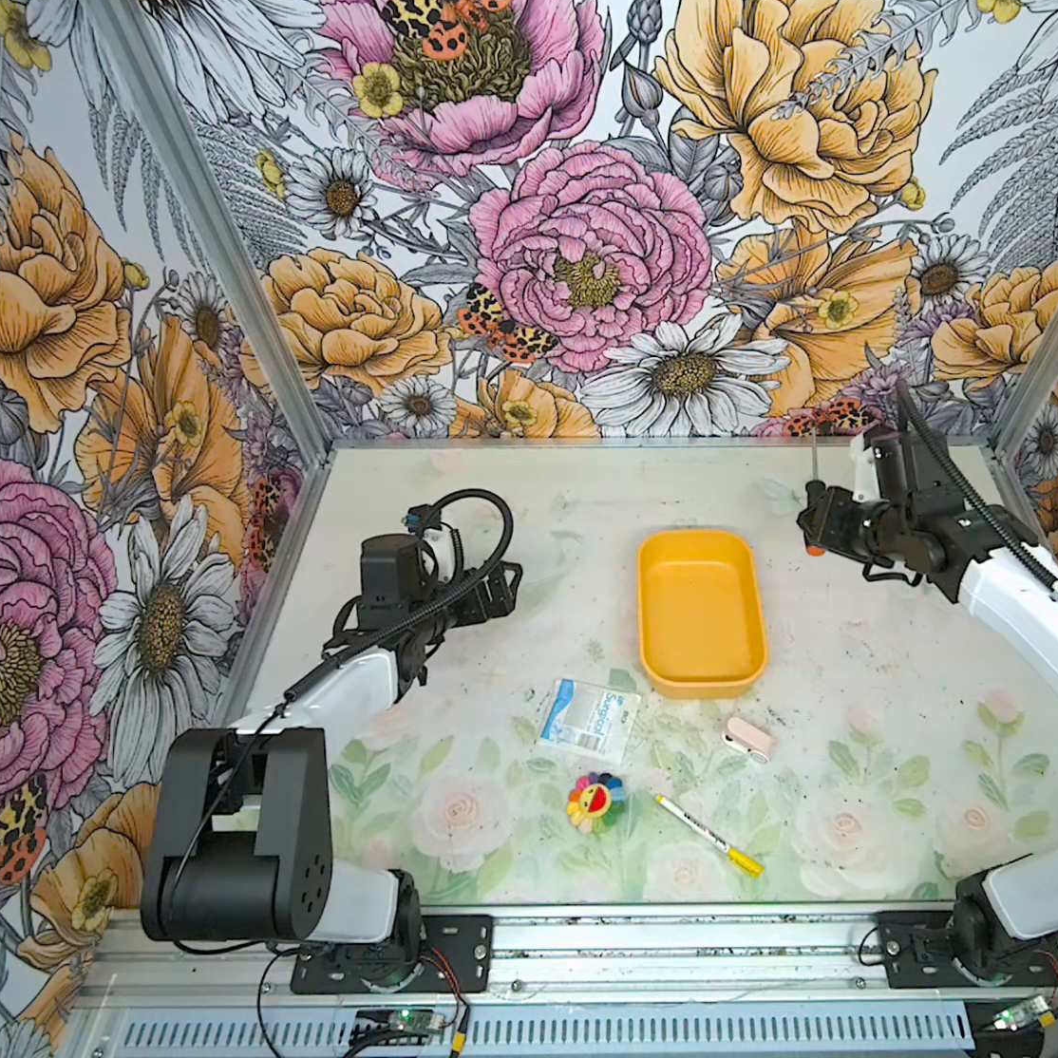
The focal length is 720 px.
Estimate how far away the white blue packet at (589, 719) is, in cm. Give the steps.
Endpoints: (579, 753), (599, 685)
Real span ≈ 8.7 cm
Apparent span = √((599 - 579)² + (753 - 685)²) = 71 px
Distance from the camera = focal length × real span / apparent span = 720 × 8.7 / 71 = 88.2 cm
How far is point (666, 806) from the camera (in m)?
0.849
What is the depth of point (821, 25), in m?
0.808
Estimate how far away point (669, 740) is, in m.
0.908
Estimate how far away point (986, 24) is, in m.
0.805
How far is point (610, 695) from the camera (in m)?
0.938
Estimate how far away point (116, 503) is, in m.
0.793
